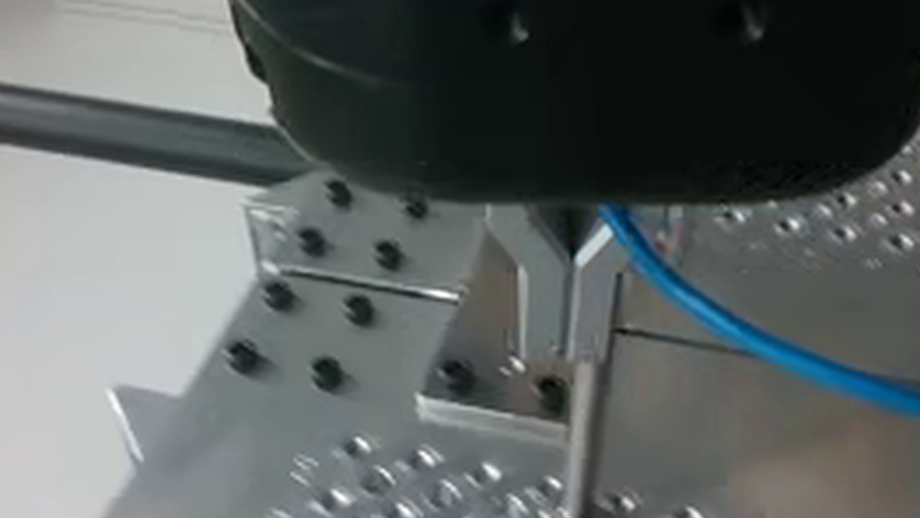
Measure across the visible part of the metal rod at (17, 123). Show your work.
True size ≈ 2.7 cm
Edge pixels: (15, 143), (23, 88)
Size in the image = √((23 − 15)² + (143 − 88)²) = 56 px
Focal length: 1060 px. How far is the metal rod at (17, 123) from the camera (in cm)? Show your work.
Depth = focal length × true size / size in the image = 1060 × 2.7 / 56 = 51.1 cm
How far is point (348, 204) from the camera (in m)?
0.41
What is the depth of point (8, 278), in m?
1.39
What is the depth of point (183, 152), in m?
0.50
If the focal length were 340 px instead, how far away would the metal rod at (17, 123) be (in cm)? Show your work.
Depth = focal length × true size / size in the image = 340 × 2.7 / 56 = 16.4 cm
